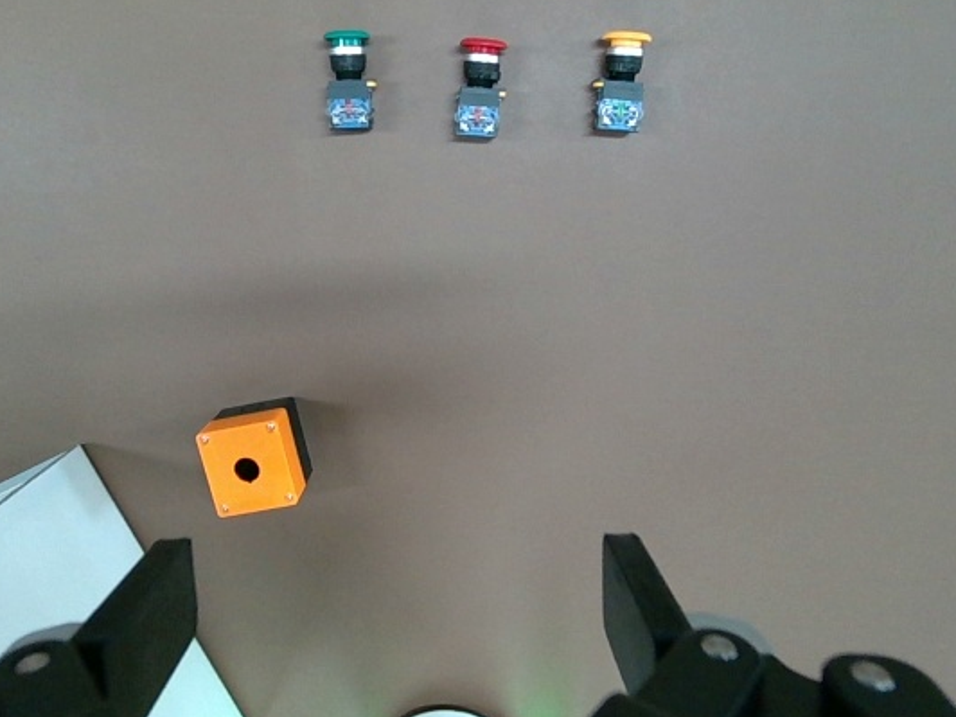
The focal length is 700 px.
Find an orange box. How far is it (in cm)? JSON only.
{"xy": [254, 453], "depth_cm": 58.3}
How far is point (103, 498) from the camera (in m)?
0.646
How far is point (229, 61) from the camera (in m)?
0.584
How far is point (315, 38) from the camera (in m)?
0.578
